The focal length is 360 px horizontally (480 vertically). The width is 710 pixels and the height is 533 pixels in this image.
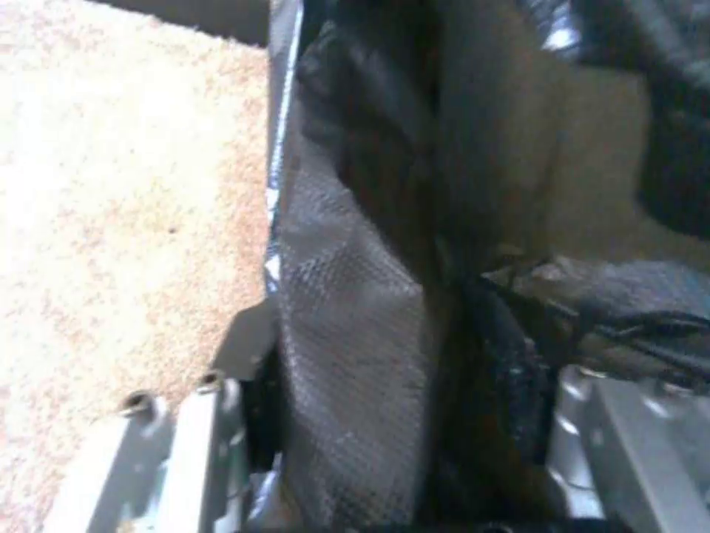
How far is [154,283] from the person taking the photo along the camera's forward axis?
1.102 ft

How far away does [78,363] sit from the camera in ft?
0.99

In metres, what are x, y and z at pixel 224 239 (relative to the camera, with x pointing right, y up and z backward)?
(-0.130, 0.024, -0.365)

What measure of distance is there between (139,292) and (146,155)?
0.11m

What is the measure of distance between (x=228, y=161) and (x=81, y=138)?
0.14m

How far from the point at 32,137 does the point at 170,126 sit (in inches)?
4.83

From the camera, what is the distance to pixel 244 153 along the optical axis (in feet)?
1.30

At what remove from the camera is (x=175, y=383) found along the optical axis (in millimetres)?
316

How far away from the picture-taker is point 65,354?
0.991ft

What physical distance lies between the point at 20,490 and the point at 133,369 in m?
0.09

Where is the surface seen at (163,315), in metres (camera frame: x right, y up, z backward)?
(-0.175, -0.030, -0.330)

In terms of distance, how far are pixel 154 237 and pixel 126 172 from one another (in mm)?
62

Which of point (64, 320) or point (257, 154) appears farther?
point (257, 154)

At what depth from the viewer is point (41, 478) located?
0.28 m

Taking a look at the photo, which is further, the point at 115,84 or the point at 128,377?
the point at 115,84

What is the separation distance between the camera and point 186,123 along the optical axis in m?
0.39

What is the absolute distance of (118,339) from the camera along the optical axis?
31.5cm

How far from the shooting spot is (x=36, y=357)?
0.973 ft

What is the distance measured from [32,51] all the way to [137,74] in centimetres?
9.8

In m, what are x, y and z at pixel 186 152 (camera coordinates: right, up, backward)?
(-0.177, 0.094, -0.380)
